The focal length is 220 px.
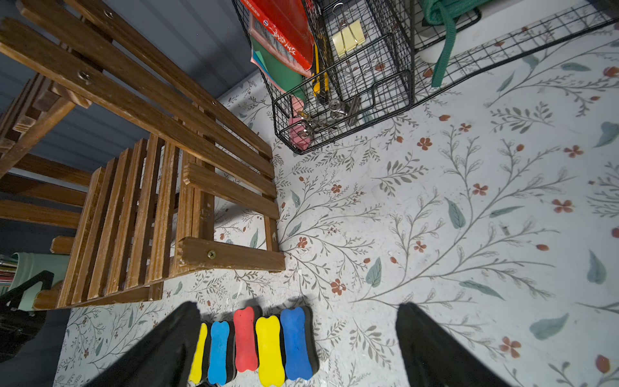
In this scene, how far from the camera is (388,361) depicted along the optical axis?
23.5 centimetres

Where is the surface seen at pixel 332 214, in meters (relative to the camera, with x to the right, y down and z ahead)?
(0.048, 0.033, 0.317)

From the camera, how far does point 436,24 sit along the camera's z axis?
225mm

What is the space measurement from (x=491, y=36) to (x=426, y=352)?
358mm

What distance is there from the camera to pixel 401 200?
279 mm

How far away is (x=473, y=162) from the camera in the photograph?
0.25m

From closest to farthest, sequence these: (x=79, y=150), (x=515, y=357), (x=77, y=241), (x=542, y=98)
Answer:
(x=515, y=357) < (x=542, y=98) < (x=77, y=241) < (x=79, y=150)

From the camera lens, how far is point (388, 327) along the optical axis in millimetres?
245

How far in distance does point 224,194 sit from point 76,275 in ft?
0.88

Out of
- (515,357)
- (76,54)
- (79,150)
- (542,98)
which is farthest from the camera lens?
(79,150)

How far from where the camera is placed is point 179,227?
231mm

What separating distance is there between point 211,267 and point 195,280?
23.4 centimetres

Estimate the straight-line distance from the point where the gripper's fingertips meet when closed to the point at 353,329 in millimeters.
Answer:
206

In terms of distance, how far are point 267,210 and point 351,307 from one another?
0.551 feet

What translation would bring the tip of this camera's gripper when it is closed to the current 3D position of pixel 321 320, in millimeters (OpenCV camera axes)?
(28, 106, 185)

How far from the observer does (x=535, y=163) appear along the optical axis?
22.8 centimetres

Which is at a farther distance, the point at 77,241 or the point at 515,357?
the point at 77,241

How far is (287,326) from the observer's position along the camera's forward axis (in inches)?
10.88

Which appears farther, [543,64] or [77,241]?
[77,241]

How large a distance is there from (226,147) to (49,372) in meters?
0.72

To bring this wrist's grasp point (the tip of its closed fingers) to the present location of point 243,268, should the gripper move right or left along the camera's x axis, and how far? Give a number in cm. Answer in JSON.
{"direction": "left", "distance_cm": 6.5}

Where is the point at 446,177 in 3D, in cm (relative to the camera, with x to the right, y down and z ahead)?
(17.8, -1.4, 26.3)

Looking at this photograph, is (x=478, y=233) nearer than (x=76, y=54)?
No

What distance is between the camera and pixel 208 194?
0.24m

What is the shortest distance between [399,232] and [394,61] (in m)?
0.25

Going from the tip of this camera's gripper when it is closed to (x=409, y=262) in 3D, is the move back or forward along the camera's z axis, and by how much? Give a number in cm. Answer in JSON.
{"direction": "forward", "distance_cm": 15.9}

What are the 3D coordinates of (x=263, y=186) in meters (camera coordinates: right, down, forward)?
(-0.057, -0.005, 0.343)
